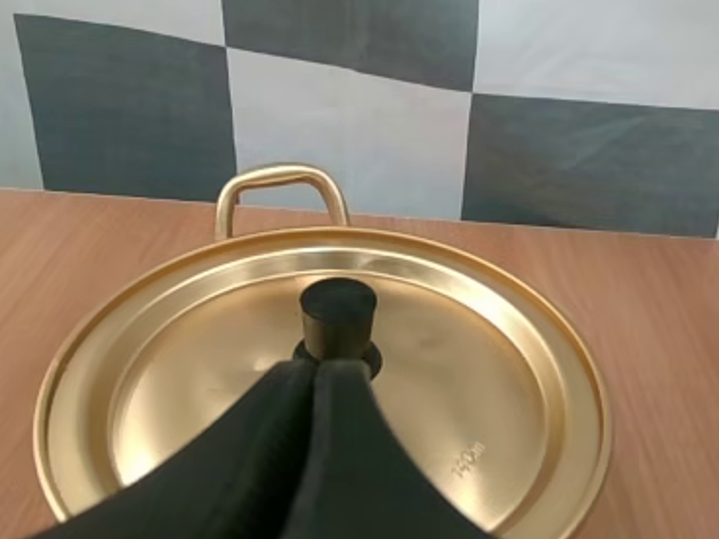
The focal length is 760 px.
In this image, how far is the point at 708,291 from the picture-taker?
40.3 centimetres

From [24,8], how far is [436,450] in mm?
429

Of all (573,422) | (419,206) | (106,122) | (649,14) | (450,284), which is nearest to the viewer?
(573,422)

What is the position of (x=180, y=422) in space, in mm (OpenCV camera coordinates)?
(-53, 46, 237)

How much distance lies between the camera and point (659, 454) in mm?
308

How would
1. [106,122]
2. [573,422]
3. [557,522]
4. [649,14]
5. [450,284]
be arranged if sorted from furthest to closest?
[106,122]
[649,14]
[450,284]
[573,422]
[557,522]

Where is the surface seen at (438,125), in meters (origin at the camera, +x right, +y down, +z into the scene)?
(0.047, -0.086, 0.449)

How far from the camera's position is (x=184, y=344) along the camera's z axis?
0.265m

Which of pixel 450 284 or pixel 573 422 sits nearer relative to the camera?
pixel 573 422

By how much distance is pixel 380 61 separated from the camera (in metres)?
0.440

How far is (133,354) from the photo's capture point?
26.1 centimetres

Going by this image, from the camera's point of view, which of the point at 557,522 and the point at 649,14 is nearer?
the point at 557,522

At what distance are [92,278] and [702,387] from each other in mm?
303

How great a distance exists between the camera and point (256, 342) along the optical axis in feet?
0.877

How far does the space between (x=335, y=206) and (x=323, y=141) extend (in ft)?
0.564

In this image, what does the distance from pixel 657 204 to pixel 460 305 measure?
22.3 cm

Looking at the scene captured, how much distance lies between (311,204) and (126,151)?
0.140 m

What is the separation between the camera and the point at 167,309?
0.907 feet

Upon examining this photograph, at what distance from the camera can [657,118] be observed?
0.433m

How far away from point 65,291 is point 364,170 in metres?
0.189

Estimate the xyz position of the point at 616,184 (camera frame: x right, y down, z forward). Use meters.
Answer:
(0.155, -0.051, 0.447)

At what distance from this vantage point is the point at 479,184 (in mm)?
460

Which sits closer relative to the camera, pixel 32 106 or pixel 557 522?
pixel 557 522
